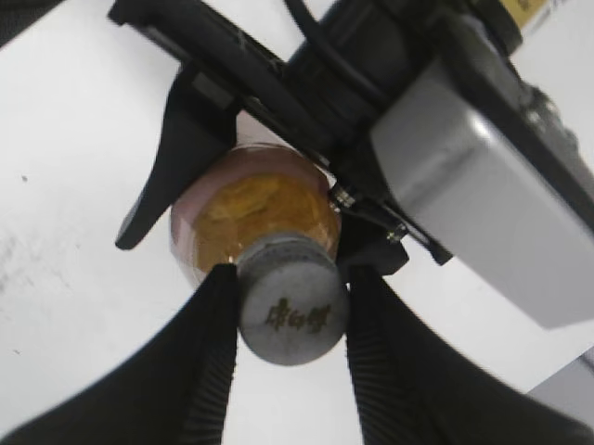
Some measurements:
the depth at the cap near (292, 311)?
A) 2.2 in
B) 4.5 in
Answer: B
